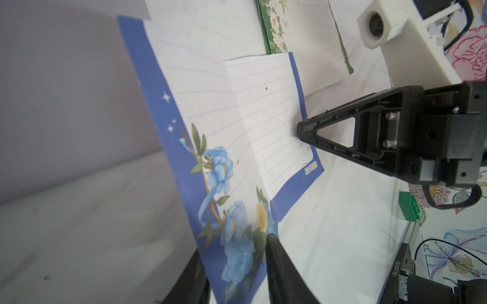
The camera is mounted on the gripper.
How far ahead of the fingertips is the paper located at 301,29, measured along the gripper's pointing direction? 16.8 centimeters
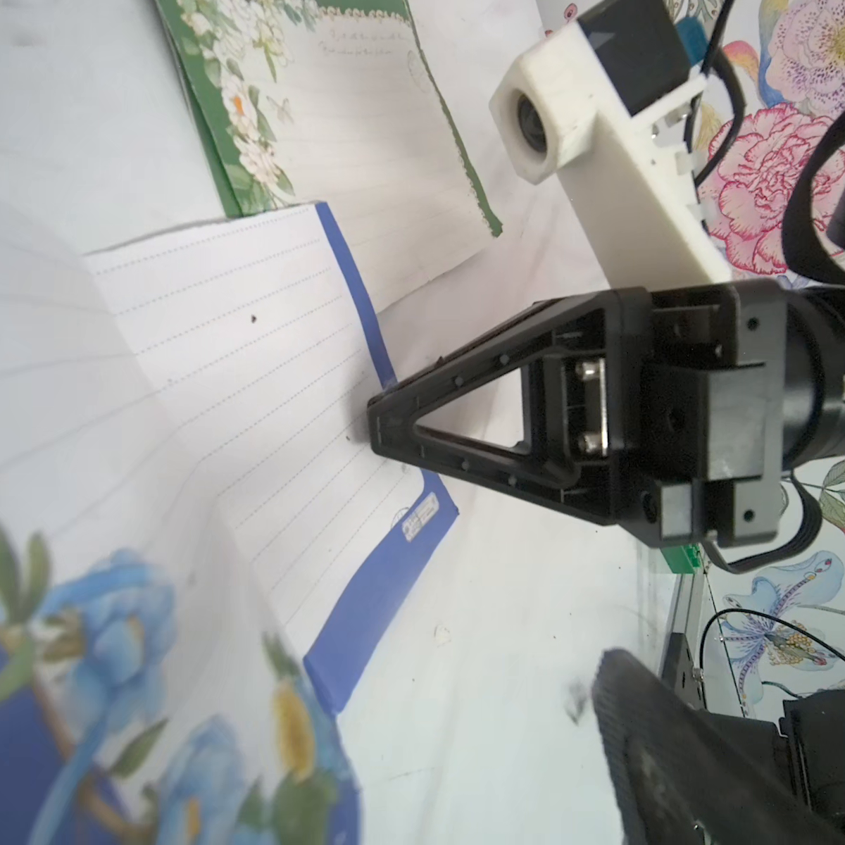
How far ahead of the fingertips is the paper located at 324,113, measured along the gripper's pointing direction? 14.5 centimeters
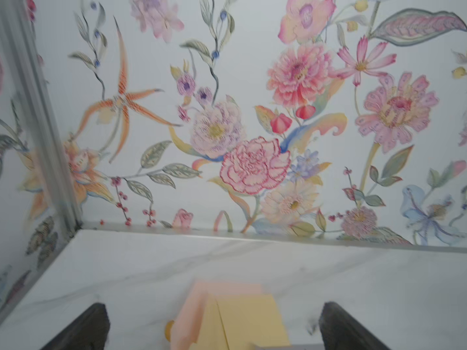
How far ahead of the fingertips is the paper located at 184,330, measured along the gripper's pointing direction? 12.9 centimeters
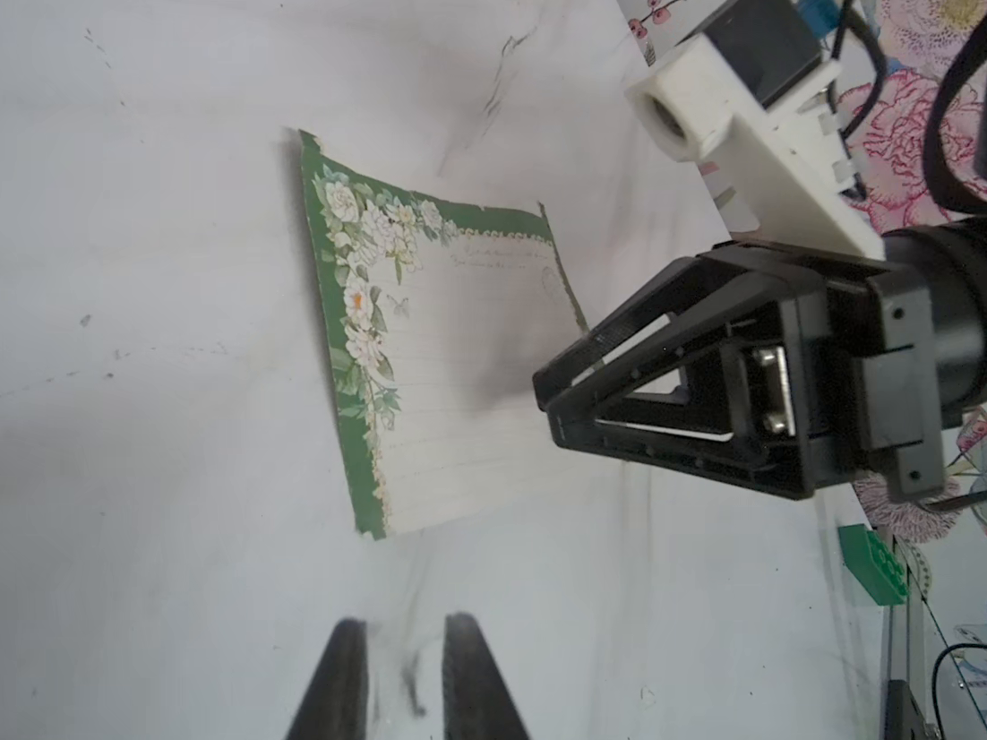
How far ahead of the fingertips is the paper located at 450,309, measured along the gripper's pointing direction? 15.6 centimeters
